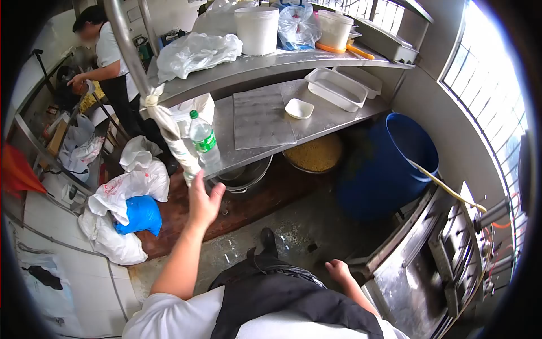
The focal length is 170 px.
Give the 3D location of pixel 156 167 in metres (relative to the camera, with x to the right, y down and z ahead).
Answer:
(-1.014, -0.046, 1.367)

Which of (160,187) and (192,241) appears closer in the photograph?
(192,241)

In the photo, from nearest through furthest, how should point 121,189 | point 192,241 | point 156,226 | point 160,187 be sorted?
point 192,241
point 121,189
point 156,226
point 160,187

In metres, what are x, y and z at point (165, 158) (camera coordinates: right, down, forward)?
(-1.023, -0.143, 1.542)

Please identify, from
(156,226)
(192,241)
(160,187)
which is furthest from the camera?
(160,187)

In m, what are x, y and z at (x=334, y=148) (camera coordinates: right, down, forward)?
(0.585, -0.209, 1.426)

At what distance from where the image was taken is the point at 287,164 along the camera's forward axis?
1.438 meters

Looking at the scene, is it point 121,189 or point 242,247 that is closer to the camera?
point 121,189

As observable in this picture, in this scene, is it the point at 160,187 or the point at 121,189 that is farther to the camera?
the point at 160,187

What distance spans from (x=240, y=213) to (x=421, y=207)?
4.420 feet

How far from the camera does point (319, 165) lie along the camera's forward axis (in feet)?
4.508

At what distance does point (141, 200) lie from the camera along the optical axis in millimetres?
1149

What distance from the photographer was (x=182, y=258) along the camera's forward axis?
1.192 ft

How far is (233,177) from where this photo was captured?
1145 millimetres

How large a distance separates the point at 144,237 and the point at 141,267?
23.51 inches

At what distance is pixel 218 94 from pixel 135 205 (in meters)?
1.011

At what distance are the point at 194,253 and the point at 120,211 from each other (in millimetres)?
815

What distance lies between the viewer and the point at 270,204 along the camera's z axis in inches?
59.04

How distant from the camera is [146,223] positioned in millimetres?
1109

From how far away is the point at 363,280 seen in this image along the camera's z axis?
1.862 ft

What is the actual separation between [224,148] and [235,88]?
0.465 m

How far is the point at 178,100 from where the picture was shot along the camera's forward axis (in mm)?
402

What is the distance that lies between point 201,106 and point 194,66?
483mm
